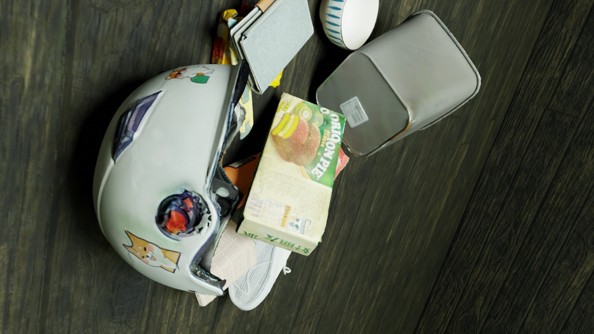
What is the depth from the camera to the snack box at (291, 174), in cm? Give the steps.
Opposite edges: (320, 106), (275, 245)
Real size across the line of sight ~ 22.2 cm
Apparent size = sqrt((320 - 275)**2 + (245 - 106)**2) = 146 px
Focal length ~ 430 px
Distance from the camera = focal length * real size / apparent size = 430 * 22.2 / 146 = 65.4 cm
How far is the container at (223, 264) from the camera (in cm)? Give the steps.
Opposite edges: (236, 224), (199, 306)
Real size across the line of sight ~ 14.0 cm
Apparent size = sqrt((236 - 199)**2 + (306 - 224)**2) = 90 px
Distance from the camera = focal length * real size / apparent size = 430 * 14.0 / 90 = 66.9 cm
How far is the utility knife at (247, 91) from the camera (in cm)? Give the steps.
Opposite edges: (231, 18), (245, 136)
Real size across the line of sight ~ 16.0 cm
Apparent size = sqrt((245 - 231)**2 + (136 - 18)**2) = 119 px
Distance from the camera = focal length * real size / apparent size = 430 * 16.0 / 119 = 57.8 cm
